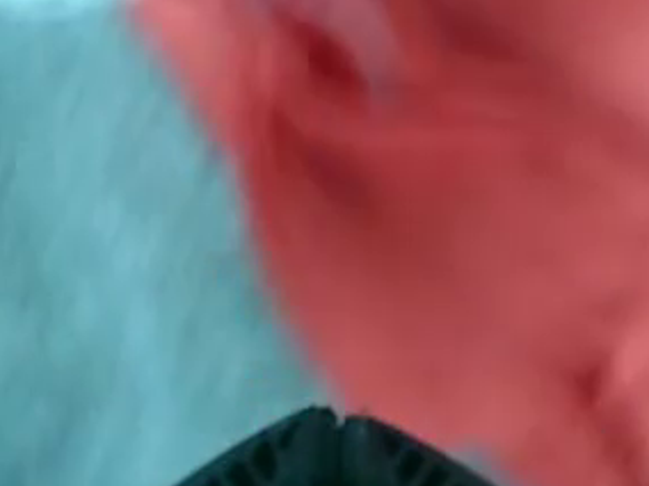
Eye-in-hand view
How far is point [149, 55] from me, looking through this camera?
Maybe 219 millimetres.
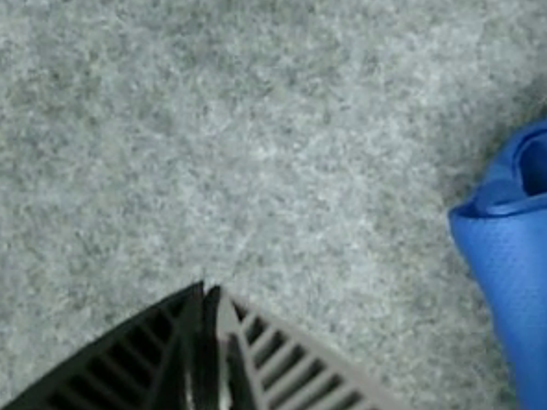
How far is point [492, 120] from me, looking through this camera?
Maybe 184 millimetres.
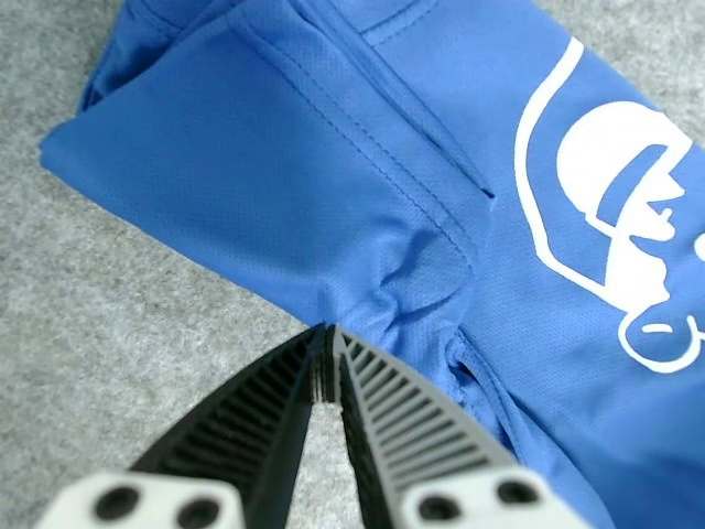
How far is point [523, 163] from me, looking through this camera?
Maybe 173 millimetres.
